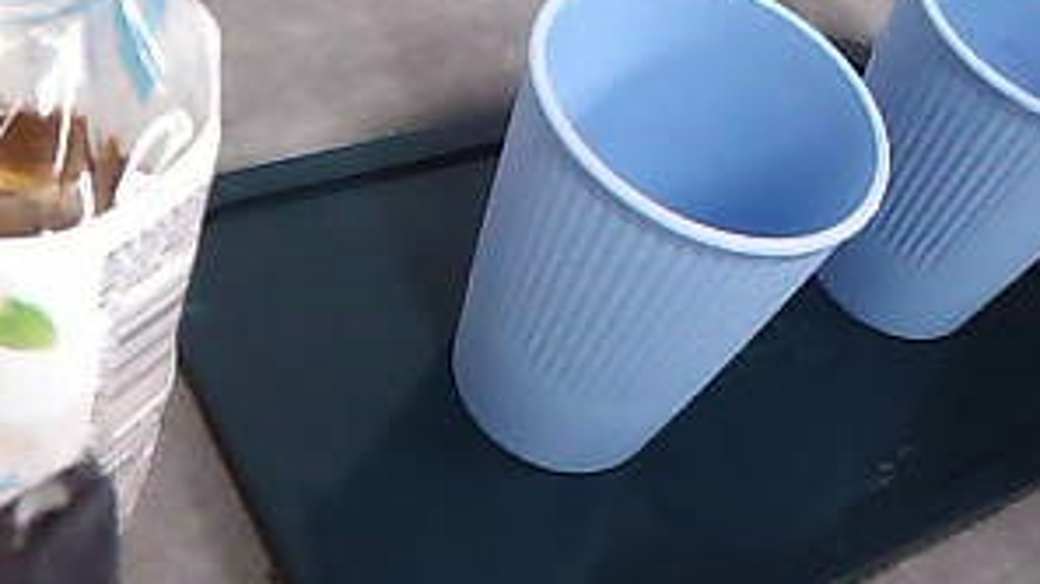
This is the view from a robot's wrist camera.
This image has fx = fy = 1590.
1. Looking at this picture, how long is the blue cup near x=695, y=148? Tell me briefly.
Around 0.121 m, longest side.
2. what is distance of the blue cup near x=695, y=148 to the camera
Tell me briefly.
The blue cup near x=695, y=148 sits about 0.392 m away.
